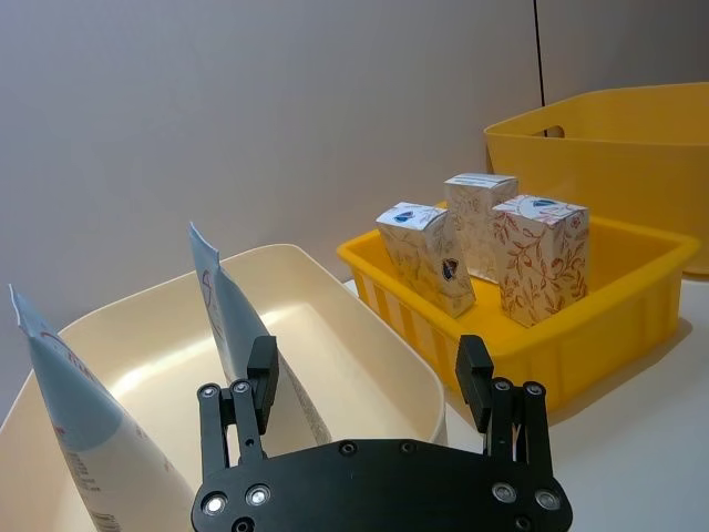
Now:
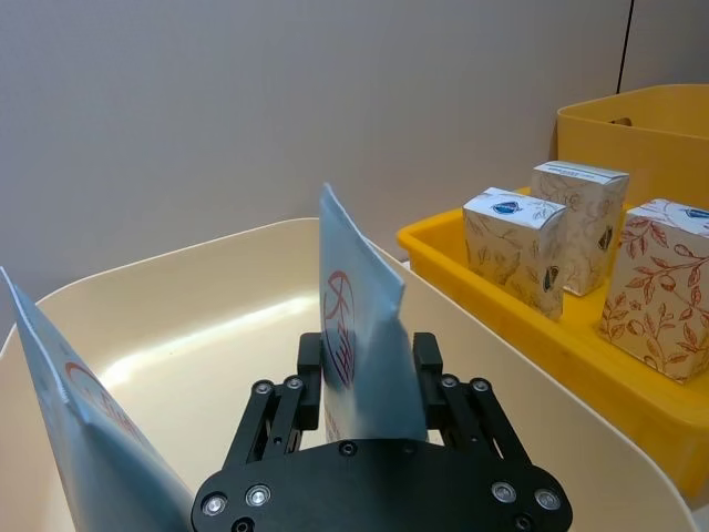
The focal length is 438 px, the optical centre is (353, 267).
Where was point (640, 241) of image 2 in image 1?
[504, 230]
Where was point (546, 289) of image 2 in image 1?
[448, 279]
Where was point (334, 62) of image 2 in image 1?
[273, 122]
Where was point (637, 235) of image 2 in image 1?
[502, 225]
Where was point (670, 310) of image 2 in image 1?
[534, 282]
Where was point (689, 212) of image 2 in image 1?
[536, 202]
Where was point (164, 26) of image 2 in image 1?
[138, 116]
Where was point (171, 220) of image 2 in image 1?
[160, 258]
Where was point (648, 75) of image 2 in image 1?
[570, 87]
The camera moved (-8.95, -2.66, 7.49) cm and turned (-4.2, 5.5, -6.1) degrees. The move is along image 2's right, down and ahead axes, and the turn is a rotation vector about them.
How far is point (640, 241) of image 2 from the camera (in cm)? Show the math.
In image 1: (504, 230)
Lens distortion: small
With the camera's turn undone = (504, 230) rotated by (4.2, -5.5, 6.1) degrees = (464, 213)
Parallax in x = 464 - 640 = -176 px
Pixels from centre = 464 - 353 = 111 px
Depth = (focal length · move right - pixels from centre · move ahead) / parallax = (438 · (-8.95) - 111 · 7.49) / (-176) = (-3920.1 - 831.39) / (-176) = -4751.49 / (-176) = 27.0 cm
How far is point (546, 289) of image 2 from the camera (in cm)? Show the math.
In image 1: (448, 279)
Lens distortion: small
With the camera's turn undone = (448, 279) rotated by (4.2, -5.5, 6.1) degrees = (405, 255)
Parallax in x = 405 - 546 = -141 px
Pixels from centre = 405 - 353 = 52 px
Depth = (focal length · move right - pixels from centre · move ahead) / parallax = (438 · (-8.95) - 52 · 7.49) / (-141) = (-3920.1 - 389.48) / (-141) = -4309.58 / (-141) = 30.6 cm
